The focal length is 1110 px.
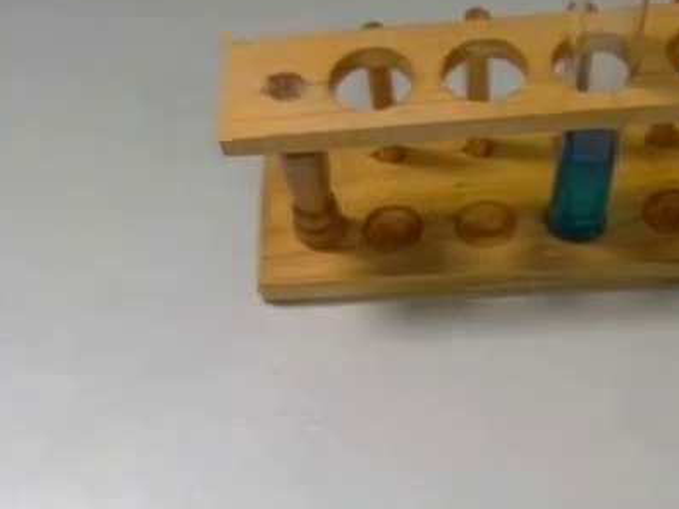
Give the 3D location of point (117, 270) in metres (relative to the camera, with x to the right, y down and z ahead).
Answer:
(-0.078, 0.006, 0.392)

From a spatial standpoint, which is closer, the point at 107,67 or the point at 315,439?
the point at 315,439

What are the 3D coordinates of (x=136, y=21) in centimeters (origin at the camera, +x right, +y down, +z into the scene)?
(-8.3, -9.5, 46.1)

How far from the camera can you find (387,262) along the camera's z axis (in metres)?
0.36

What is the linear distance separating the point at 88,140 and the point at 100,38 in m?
0.05

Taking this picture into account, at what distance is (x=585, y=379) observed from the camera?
0.34 m

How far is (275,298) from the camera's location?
1.209 ft

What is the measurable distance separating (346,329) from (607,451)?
92 millimetres

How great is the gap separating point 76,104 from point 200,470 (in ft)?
0.56

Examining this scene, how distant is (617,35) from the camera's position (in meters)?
0.28

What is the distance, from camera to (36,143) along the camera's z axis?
0.43 m

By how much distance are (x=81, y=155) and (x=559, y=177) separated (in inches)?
7.38

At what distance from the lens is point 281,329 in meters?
0.37

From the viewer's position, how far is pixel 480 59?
320 millimetres

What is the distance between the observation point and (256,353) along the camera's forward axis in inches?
14.37

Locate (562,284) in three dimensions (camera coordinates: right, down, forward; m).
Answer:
(0.072, 0.010, 0.357)

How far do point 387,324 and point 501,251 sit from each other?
0.04 m

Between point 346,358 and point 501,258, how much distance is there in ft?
0.19

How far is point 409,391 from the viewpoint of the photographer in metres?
0.35
